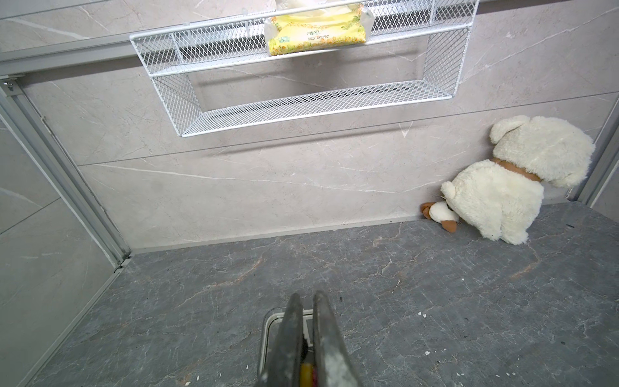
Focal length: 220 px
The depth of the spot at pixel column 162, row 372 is 33.3 cm.
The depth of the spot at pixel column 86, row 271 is 51.9 cm.
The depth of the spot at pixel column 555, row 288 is 35.6 cm.
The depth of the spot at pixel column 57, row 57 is 37.1 cm.
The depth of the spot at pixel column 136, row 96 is 42.7 cm.
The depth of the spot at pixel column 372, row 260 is 44.9 cm.
